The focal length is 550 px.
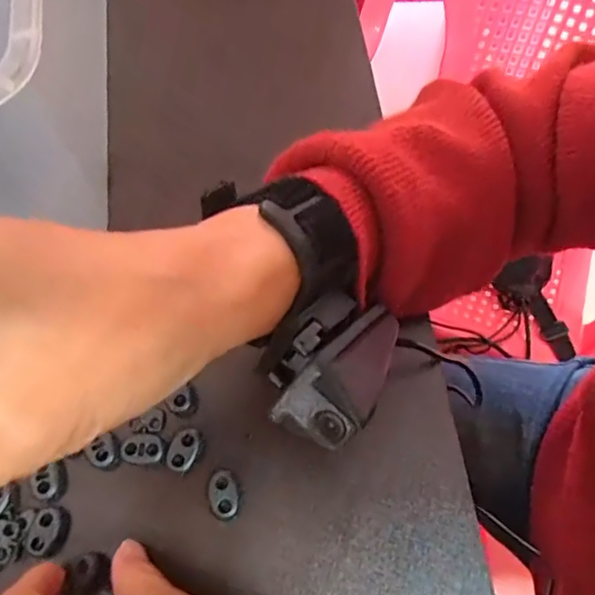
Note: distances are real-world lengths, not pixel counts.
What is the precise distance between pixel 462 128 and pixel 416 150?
1.35 inches

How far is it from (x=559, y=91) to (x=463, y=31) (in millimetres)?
553

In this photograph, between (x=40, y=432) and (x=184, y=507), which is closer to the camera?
(x=40, y=432)

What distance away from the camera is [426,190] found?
23.2 centimetres

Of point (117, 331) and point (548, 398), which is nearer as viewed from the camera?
point (117, 331)

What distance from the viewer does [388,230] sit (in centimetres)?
21.5

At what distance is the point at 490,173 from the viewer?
24.8 cm

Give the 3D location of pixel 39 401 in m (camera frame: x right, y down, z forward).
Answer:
(-0.055, 0.022, 0.117)

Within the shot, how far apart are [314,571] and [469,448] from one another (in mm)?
260

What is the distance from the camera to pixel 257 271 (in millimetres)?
163

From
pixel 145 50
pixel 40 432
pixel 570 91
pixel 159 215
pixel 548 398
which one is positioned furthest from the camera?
pixel 548 398

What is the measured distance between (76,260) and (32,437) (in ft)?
0.136

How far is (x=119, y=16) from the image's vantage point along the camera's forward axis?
1.252ft

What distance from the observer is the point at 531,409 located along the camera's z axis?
17.77 inches

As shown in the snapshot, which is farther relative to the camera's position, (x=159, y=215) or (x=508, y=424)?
(x=508, y=424)

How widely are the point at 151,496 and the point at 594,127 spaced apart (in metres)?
0.258

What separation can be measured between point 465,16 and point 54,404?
760 mm

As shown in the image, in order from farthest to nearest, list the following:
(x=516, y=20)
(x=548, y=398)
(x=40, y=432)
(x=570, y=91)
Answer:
1. (x=516, y=20)
2. (x=548, y=398)
3. (x=570, y=91)
4. (x=40, y=432)

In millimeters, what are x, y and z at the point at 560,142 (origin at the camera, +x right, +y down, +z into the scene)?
(118, -69, 247)

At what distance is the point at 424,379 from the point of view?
28.4 centimetres

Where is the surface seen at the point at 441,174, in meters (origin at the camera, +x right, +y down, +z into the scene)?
(0.062, -0.053, 0.238)

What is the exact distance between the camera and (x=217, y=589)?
24.7cm

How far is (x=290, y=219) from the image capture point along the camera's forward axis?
0.175 m
